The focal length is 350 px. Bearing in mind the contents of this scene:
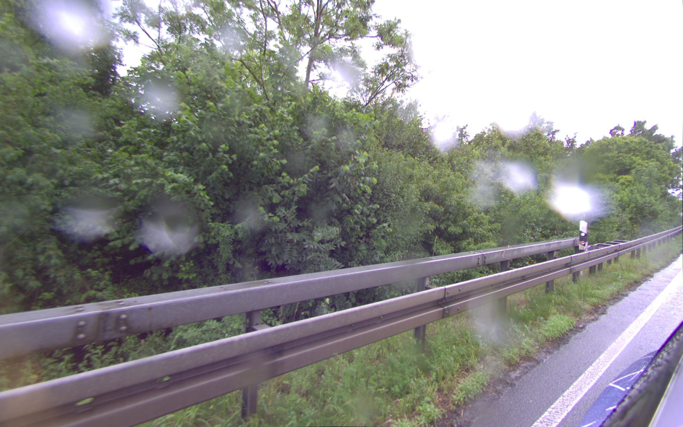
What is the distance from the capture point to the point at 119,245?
12.9 feet

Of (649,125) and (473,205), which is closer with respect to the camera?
(473,205)

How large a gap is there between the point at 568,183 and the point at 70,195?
604 inches

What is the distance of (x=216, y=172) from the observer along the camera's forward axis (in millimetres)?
4842

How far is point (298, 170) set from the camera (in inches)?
213

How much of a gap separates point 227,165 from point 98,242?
2036mm

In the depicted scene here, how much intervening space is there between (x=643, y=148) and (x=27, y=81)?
43641 millimetres

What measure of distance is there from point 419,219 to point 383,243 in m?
1.17

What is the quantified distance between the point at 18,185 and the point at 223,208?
217cm

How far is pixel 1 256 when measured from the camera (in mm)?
3483

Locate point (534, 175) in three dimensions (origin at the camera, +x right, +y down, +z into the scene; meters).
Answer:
(7.76, -1.27, 13.87)

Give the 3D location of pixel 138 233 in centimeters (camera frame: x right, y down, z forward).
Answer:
(-247, 29, 440)

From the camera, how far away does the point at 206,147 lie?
159 inches

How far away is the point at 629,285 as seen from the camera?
23.0 feet

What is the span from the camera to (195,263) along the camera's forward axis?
4.70 m

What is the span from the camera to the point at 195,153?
430 cm

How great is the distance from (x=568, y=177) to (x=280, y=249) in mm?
13269

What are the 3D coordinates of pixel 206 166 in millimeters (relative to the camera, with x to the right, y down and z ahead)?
(-1594, -500, 4306)

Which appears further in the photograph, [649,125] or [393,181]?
[649,125]

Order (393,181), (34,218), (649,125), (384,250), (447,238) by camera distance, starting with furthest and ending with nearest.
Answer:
(649,125) → (447,238) → (393,181) → (384,250) → (34,218)

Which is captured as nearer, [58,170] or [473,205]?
[58,170]

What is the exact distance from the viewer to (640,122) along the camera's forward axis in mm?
38434

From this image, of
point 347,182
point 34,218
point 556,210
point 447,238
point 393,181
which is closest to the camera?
point 34,218
